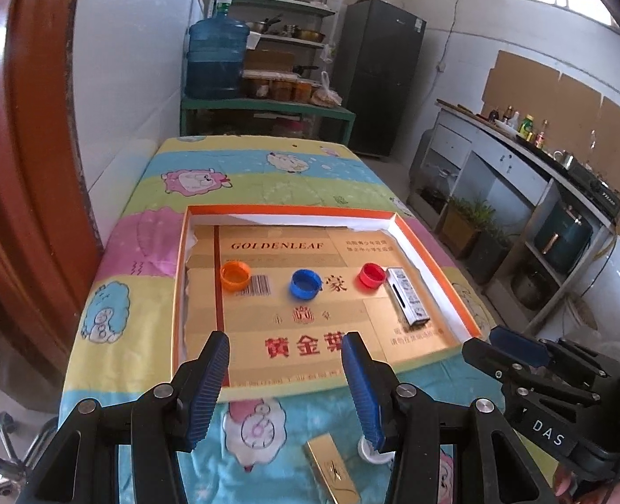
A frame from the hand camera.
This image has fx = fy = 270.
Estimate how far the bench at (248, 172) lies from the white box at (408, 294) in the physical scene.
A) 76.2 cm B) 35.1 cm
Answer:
B) 35.1 cm
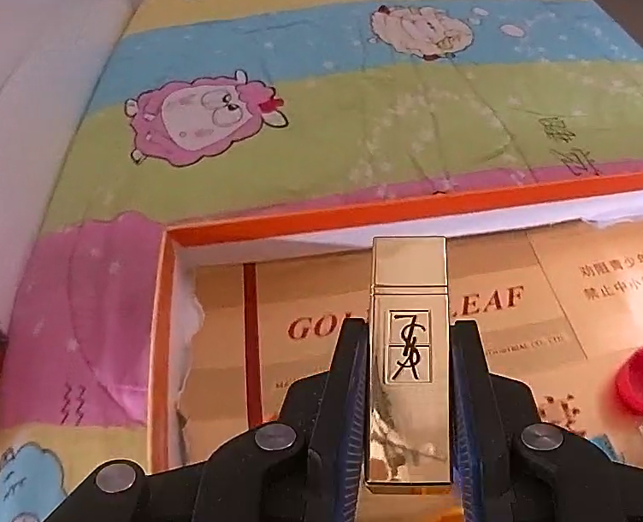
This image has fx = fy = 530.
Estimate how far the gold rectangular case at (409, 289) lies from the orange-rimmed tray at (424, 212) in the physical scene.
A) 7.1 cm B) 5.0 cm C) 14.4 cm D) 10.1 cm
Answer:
C) 14.4 cm
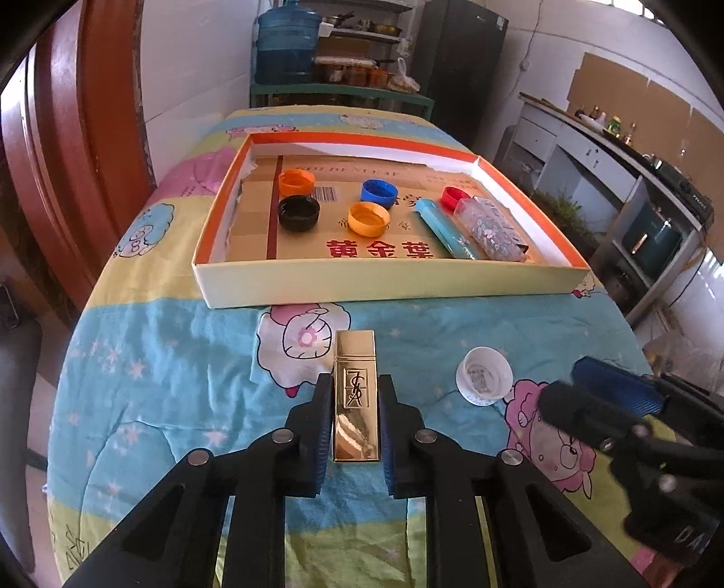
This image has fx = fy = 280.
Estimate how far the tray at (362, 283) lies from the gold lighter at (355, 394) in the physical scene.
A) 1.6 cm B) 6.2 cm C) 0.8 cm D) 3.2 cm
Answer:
B) 6.2 cm
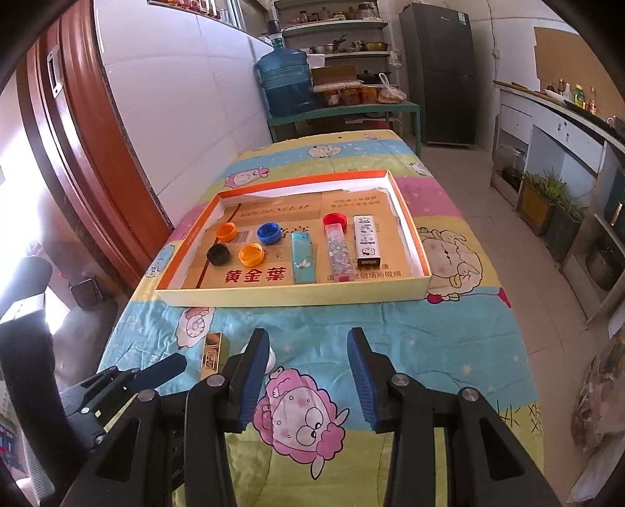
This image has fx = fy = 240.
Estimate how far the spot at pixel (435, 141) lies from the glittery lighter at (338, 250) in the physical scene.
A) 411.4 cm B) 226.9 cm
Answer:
B) 226.9 cm
